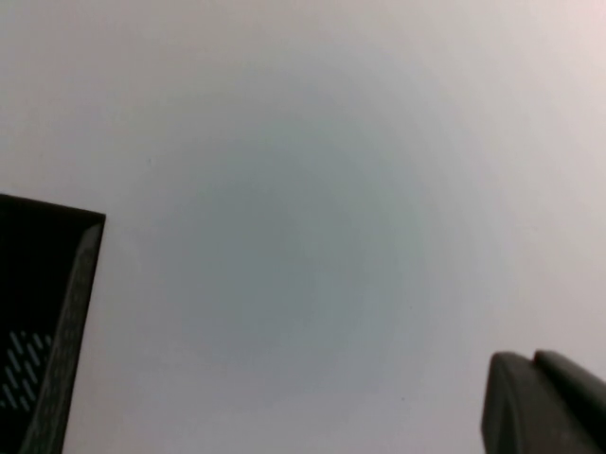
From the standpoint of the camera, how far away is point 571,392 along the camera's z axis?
0.10m

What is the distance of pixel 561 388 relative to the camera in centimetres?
9.6

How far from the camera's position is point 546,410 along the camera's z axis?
0.290 feet

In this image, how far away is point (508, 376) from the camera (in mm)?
101

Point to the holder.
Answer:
(47, 313)

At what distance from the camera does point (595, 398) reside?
0.09m

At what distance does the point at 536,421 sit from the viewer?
8.5cm

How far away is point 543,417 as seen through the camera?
0.09 m
